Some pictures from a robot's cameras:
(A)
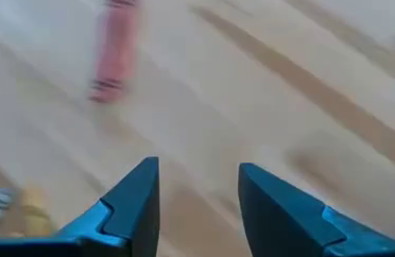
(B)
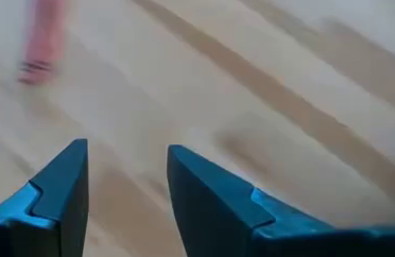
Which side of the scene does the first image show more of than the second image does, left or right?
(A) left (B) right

A

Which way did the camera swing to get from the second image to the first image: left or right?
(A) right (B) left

B

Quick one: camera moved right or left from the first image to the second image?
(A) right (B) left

A

